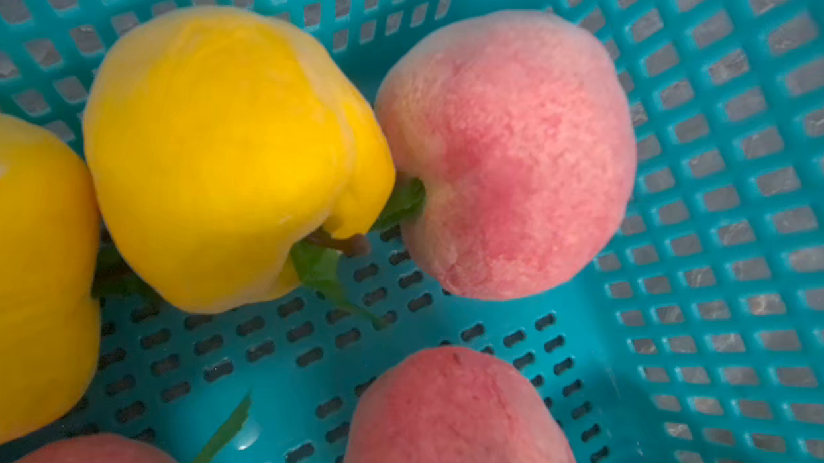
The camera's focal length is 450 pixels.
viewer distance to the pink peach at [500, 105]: 10 centimeters
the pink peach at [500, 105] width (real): 6 centimeters
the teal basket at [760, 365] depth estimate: 14 centimeters
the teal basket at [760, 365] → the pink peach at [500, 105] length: 11 centimeters
